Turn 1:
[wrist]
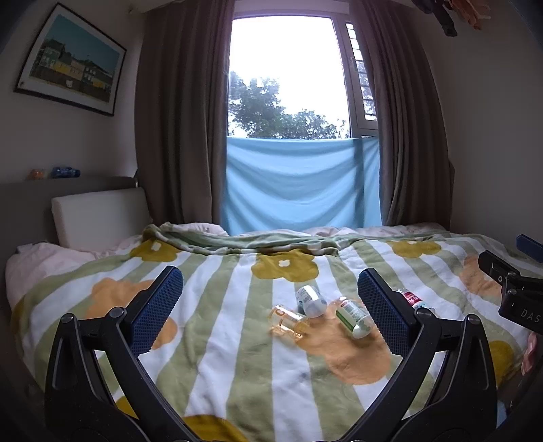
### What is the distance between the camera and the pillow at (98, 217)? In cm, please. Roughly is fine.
70 cm

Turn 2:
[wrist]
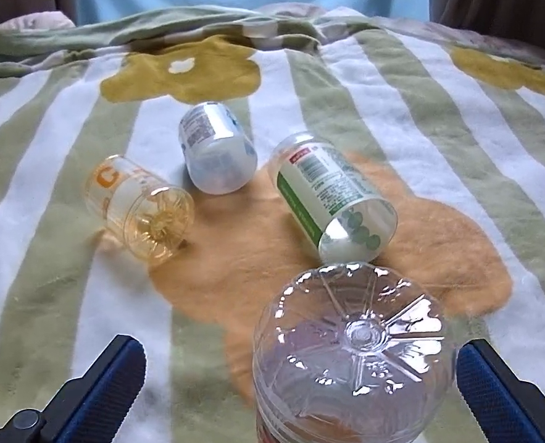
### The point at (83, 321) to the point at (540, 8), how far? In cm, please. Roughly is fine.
140 cm

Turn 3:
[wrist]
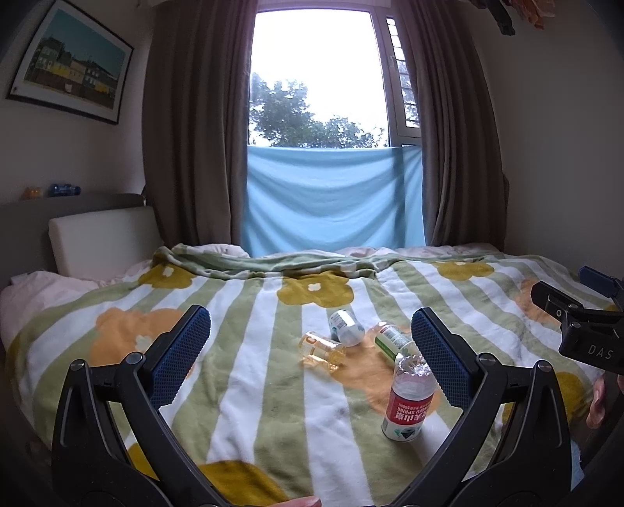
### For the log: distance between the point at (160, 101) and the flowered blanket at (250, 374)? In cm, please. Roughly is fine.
139 cm

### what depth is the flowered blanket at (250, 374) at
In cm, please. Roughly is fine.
39 cm

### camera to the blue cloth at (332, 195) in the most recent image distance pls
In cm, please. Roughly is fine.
134 cm

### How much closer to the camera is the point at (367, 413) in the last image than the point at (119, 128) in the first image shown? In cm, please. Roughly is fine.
69 cm

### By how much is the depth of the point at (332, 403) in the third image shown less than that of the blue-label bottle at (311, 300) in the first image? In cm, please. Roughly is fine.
15 cm

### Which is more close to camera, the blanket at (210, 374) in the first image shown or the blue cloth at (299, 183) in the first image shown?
The blanket

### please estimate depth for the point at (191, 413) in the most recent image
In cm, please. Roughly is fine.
27 cm

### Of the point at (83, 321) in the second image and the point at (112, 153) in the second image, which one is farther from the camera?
The point at (112, 153) in the second image

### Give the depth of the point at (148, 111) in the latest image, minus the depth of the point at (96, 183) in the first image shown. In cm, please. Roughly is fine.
23 cm

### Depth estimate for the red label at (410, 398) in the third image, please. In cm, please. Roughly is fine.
22 cm

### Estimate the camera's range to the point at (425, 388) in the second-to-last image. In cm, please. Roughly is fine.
9 cm

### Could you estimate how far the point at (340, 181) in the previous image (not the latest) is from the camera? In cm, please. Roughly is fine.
26 cm

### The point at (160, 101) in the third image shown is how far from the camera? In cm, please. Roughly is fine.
98 cm

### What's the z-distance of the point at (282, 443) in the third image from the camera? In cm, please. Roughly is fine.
23 cm

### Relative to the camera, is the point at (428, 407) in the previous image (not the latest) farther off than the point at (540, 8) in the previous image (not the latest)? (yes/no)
No

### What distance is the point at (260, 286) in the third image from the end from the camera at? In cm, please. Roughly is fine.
62 cm

